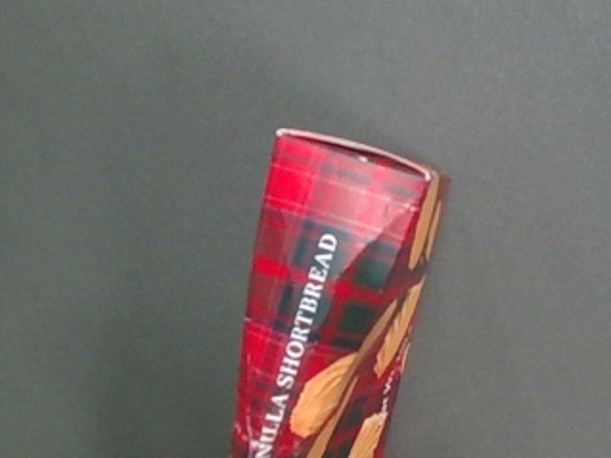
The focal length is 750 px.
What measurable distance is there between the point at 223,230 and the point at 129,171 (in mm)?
42

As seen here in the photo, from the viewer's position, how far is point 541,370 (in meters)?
0.282

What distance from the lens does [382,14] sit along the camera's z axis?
0.938 feet

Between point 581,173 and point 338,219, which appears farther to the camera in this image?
point 581,173

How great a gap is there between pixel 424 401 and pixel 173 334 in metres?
0.104

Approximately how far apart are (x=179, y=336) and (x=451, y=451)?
0.119 metres

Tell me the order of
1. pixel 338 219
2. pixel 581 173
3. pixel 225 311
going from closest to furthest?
pixel 338 219, pixel 581 173, pixel 225 311

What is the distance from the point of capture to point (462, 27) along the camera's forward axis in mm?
281

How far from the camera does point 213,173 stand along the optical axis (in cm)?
30.1

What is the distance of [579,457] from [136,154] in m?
0.212

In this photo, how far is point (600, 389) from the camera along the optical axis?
27.8 cm

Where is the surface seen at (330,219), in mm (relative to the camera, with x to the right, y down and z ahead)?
(7, -2, 186)

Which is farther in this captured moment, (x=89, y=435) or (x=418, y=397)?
(x=89, y=435)

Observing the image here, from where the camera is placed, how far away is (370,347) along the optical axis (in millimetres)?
217

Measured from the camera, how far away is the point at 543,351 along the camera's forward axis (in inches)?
11.08

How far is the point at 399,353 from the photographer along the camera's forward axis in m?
0.274

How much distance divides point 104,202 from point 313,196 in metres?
0.145

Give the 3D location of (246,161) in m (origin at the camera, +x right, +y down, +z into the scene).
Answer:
(-0.022, -0.025, 0.298)

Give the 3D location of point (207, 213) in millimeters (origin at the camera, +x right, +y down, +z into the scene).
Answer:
(-37, -5, 302)

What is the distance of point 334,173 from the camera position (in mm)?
188

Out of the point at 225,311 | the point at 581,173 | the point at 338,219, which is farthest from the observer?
the point at 225,311
